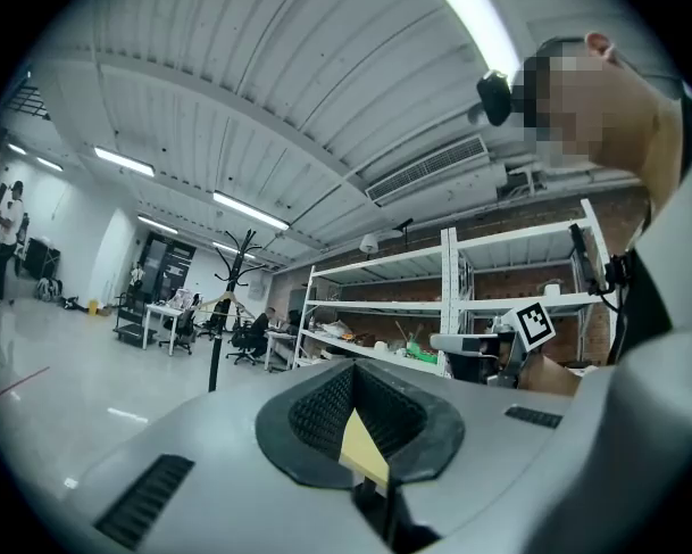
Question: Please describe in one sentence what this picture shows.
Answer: A wide-angle view from a gripper shows a spacious white room with shelving, desks, a coat stand and several people, one of whom is close to the camera with a blurred face.

Question: In this picture, how far from the camera is the spot at pixel [271, 137]?
Answer: 1.27 m

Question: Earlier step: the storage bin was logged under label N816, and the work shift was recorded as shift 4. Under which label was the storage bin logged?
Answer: Label N816

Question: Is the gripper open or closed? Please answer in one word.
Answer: Open

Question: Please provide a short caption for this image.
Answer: Gripper view of a bright workshop

Question: Give the depth of the rack at [218, 330] relative to the camera.
Answer: 0.95 m

Question: Determine the distance from the rack at [218, 330] to the spot at pixel [271, 137].
Answer: 1.69 m

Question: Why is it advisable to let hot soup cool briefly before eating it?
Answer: Letting it cool helps to prevent burns to the mouth.

